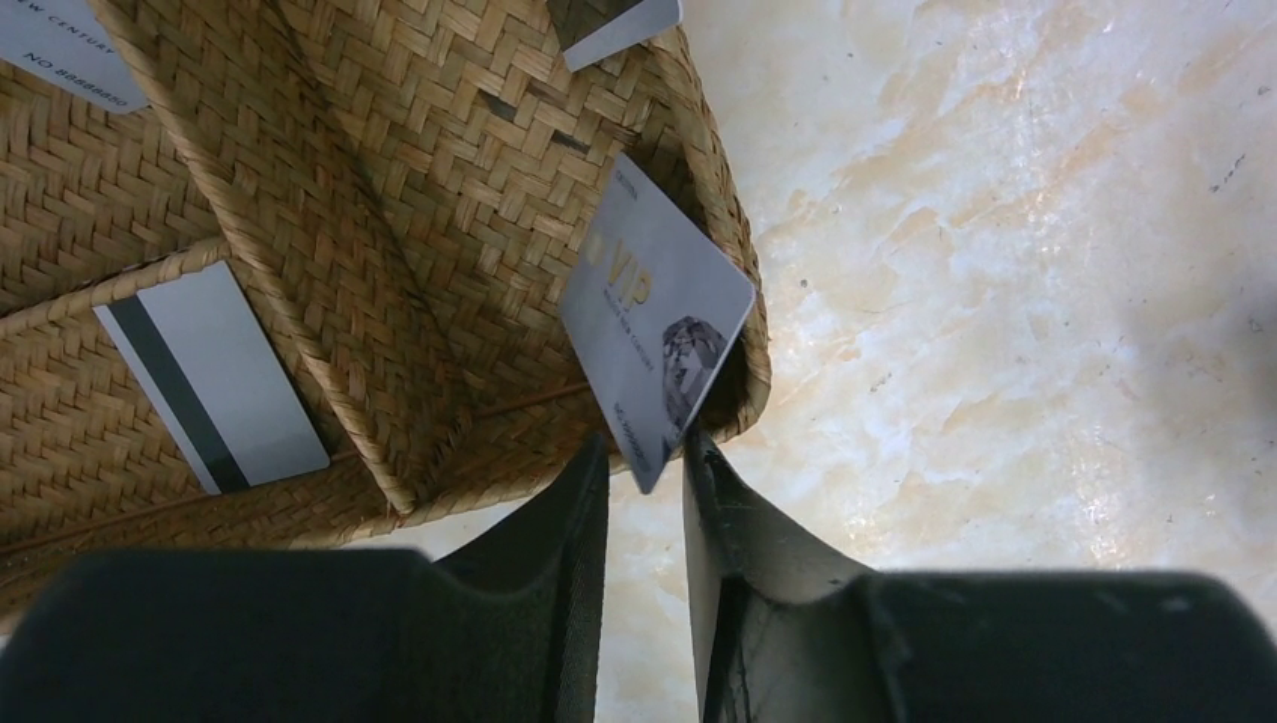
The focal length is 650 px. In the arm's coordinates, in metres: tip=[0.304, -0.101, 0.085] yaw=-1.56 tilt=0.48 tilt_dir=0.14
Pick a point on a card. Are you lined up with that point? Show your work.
Card: at (658, 294)
Going straight down, the gripper lands at: (649, 446)
Offset right in the image ≈ 0.001 m
Offset up in the image ≈ 0.034 m
Image right, in the arm's axes = (cos(yaw), sin(yaw)) = (cos(-1.56), sin(-1.56)) = (0.011, -1.000)
Image up, in the arm's axes = (-sin(yaw), cos(yaw)) = (1.000, 0.011)
Move = offset right * image right + offset up * image up = 0.001 * (0.011, -1.000) + 0.034 * (1.000, 0.011) = (0.034, -0.001) m
New position = tip + move = (0.304, -0.101) + (0.034, -0.001) = (0.338, -0.102) m
Length of the move = sqrt(0.034^2 + (-0.001)^2) = 0.034 m
Lined up (within 0.02 m)? 0.034 >= 0.02, so no
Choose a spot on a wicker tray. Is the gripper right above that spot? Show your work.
Wicker tray: at (392, 139)
Going straight down, the gripper lands at: (649, 446)
Offset right in the image ≈ -0.079 m
Offset up in the image ≈ 0.063 m
Image right, in the arm's axes = (cos(yaw), sin(yaw)) = (cos(-1.56), sin(-1.56)) = (0.011, -1.000)
Image up, in the arm's axes = (-sin(yaw), cos(yaw)) = (1.000, 0.011)
Move = offset right * image right + offset up * image up = -0.079 * (0.011, -1.000) + 0.063 * (1.000, 0.011) = (0.062, 0.080) m
New position = tip + move = (0.304, -0.101) + (0.062, 0.080) = (0.366, -0.021) m
Length of the move = sqrt(0.062^2 + 0.080^2) = 0.101 m
Lined up (within 0.02 m)? 0.101 >= 0.02, so no
